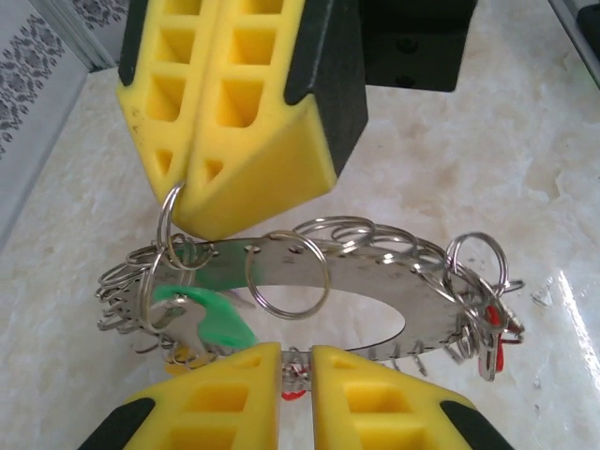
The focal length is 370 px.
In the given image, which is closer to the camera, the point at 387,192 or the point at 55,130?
the point at 387,192

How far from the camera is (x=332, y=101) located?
8.2 cm

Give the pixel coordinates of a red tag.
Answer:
[500,358]

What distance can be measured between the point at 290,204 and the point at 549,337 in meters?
0.259

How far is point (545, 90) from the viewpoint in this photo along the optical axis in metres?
0.367

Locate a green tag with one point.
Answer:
[220,324]

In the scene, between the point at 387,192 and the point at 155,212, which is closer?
the point at 387,192

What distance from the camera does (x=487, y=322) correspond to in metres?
0.119

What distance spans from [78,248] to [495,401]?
1.482 feet

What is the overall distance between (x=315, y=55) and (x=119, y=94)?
49mm

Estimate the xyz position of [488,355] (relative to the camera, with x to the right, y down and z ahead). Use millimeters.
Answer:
(69, 45, 130)

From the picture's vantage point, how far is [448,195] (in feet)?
1.110

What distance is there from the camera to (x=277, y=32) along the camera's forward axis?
0.074 meters

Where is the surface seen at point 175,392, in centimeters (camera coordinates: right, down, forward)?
(-2.2, 3.0, 6.7)

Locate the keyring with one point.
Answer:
(375,267)

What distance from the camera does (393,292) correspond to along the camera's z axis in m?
0.118

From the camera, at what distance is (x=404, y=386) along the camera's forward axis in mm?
70

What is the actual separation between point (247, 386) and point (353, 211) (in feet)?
0.985

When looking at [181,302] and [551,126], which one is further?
[551,126]

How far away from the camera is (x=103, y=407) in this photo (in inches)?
12.92
